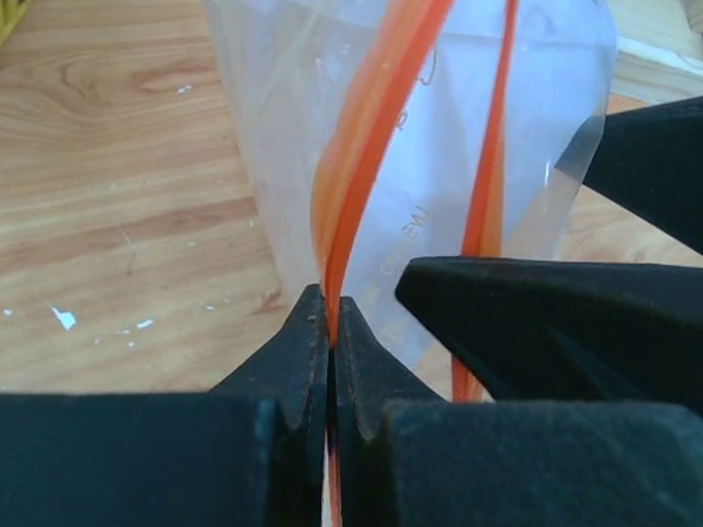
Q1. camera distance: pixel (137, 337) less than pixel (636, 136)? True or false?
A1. false

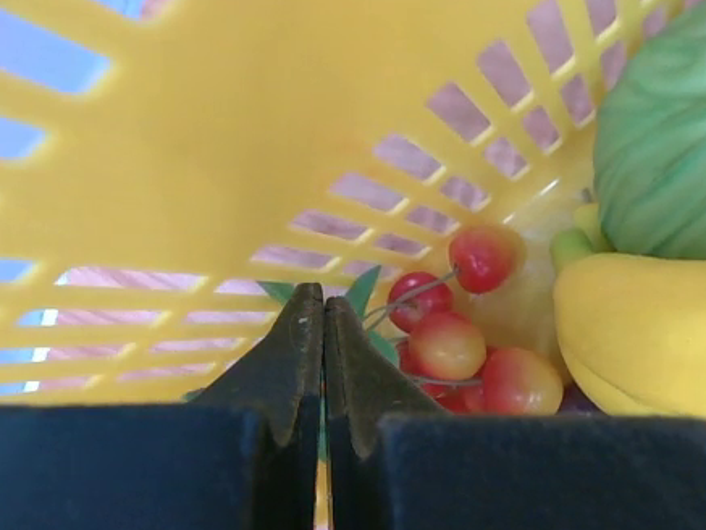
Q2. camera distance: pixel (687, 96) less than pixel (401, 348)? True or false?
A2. true

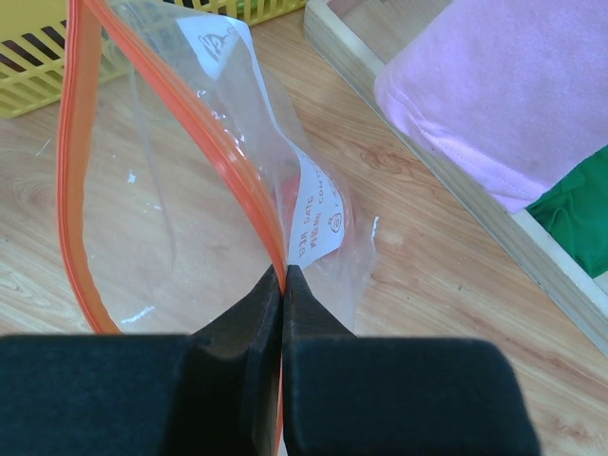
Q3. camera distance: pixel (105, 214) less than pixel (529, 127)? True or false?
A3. false

